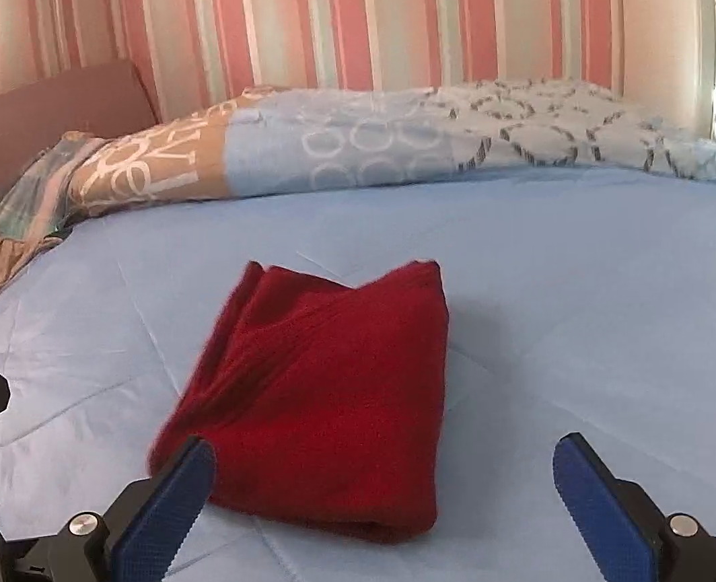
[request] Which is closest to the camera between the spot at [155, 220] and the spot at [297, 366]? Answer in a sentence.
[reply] The spot at [297, 366] is closest.
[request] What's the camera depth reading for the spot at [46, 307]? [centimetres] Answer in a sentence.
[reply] I'd estimate 60.3 cm.
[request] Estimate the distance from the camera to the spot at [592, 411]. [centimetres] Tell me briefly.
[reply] Maybe 29.6 cm.
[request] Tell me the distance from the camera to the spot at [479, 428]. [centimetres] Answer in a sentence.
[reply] The depth is 30.5 cm.
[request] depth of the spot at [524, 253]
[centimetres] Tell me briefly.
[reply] About 53.6 cm from the camera.
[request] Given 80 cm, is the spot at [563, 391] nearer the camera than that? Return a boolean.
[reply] True
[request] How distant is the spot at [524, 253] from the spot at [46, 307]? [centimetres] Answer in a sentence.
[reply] My estimate is 80.4 cm.
